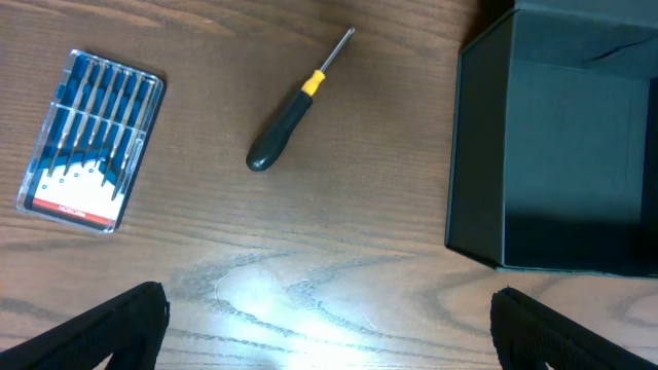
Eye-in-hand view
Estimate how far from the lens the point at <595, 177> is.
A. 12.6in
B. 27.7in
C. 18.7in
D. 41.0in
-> A
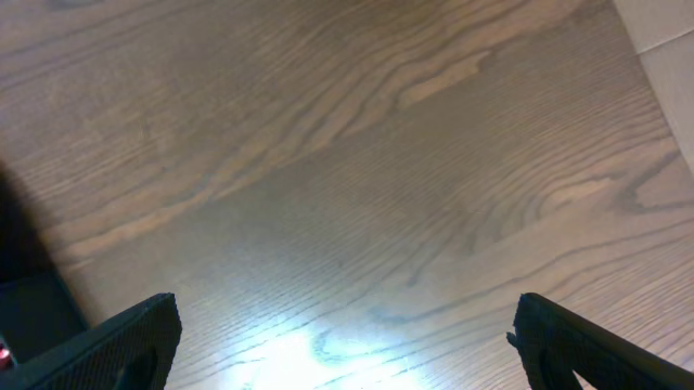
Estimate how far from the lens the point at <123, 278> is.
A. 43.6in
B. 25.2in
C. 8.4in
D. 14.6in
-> D
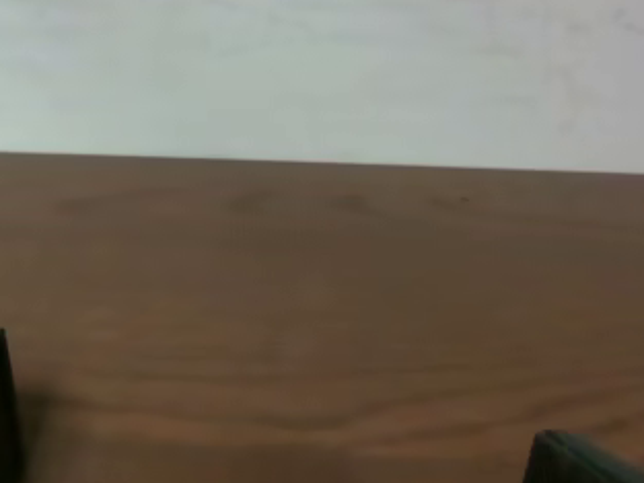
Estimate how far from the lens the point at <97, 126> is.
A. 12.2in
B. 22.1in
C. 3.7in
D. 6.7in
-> B
